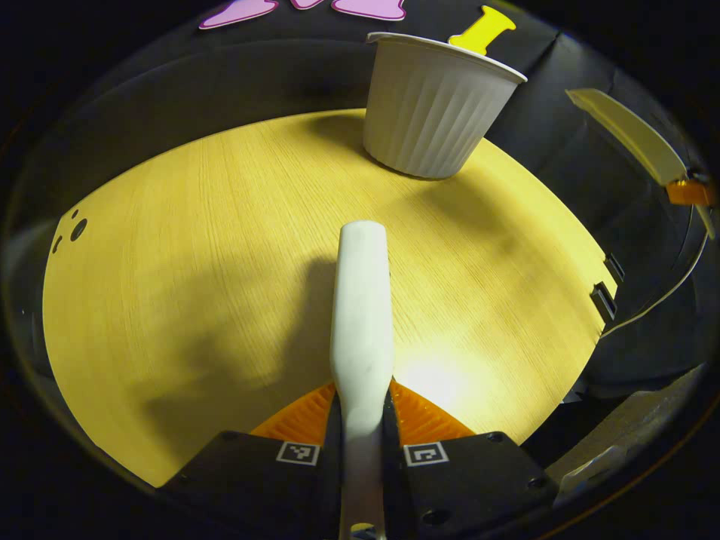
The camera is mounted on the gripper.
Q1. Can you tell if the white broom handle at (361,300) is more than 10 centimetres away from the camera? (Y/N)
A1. Y

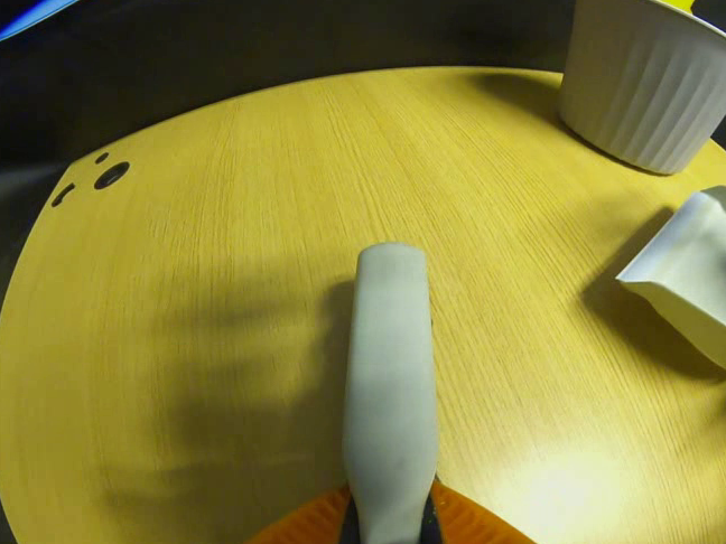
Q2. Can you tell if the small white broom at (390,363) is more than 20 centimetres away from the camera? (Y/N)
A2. N

